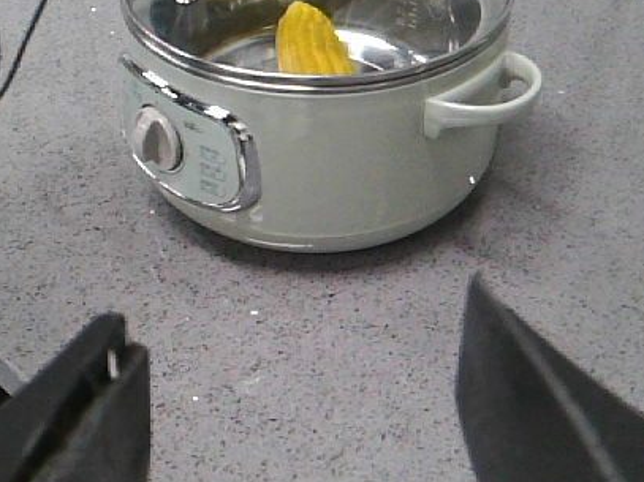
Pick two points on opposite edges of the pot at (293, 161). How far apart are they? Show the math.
Real span: about 22.8 cm
Opposite edges: (123, 122), (505, 27)
Span in pixels = sqrt((505 - 123)^2 + (122 - 27)^2) = 394 px
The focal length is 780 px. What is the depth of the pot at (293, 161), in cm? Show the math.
Distance = focal length * real span / span in pixels = 780 * 22.8 / 394 = 45.1 cm
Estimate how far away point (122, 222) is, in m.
0.512
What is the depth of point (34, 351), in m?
0.432
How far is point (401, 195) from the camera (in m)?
0.438
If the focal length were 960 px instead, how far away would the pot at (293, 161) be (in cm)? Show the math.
Distance = focal length * real span / span in pixels = 960 * 22.8 / 394 = 55.6 cm
